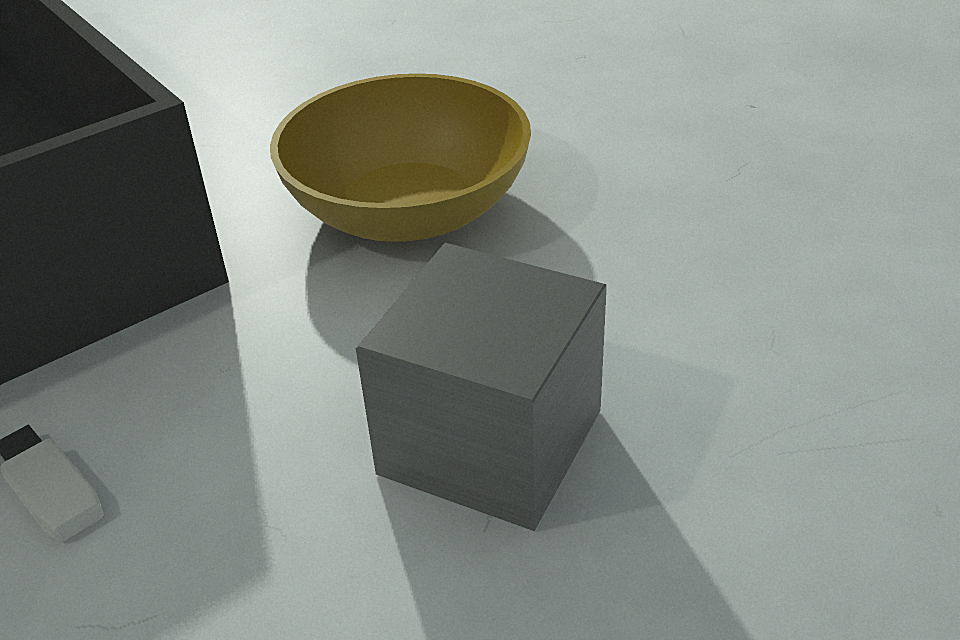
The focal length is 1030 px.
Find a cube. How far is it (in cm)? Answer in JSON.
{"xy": [485, 381], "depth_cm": 26.5}
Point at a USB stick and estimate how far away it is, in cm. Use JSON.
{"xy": [48, 484], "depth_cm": 30.3}
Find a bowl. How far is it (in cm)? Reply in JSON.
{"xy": [401, 154], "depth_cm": 44.0}
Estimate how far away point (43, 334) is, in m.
0.349
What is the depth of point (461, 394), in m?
0.270
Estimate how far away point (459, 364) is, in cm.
27.0
